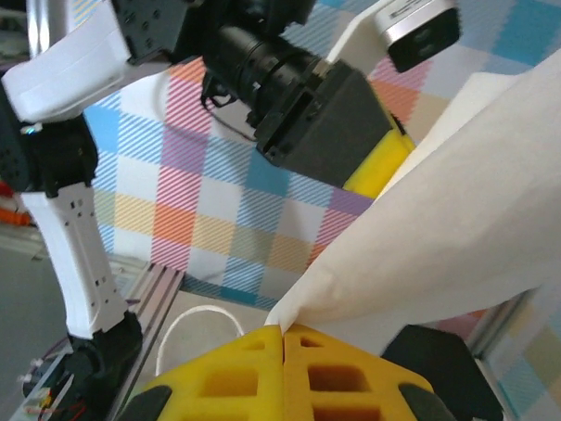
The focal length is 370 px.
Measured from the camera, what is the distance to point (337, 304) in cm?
9.9

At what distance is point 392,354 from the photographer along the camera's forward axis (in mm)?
678

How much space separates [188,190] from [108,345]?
0.353 meters

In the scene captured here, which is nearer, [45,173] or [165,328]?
[45,173]

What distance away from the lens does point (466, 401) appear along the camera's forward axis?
62.0cm

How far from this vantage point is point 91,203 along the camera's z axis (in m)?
0.443

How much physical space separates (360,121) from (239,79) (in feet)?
0.400

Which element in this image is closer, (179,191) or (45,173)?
(45,173)

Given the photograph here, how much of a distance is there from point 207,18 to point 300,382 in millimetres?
270

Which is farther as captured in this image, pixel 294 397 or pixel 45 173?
pixel 45 173

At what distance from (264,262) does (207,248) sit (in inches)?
5.18

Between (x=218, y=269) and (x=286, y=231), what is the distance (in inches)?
7.37

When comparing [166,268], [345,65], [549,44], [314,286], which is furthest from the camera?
[166,268]

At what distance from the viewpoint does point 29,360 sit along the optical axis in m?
0.565

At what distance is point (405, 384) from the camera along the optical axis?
6.3 centimetres

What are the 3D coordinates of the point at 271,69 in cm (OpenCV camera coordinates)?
(-0.6, -9.2, 23.7)

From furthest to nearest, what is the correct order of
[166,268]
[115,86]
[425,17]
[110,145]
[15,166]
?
[166,268] → [110,145] → [15,166] → [115,86] → [425,17]

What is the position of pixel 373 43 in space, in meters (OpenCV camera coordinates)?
(0.058, -0.105, 0.227)

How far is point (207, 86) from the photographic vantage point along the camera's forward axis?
0.294m

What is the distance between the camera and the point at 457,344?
2.464 ft

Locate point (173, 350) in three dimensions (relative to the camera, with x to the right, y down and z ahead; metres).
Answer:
(-0.192, 0.252, 0.650)

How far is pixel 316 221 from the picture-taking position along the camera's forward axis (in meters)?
0.759

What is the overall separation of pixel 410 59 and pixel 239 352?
21.9 cm
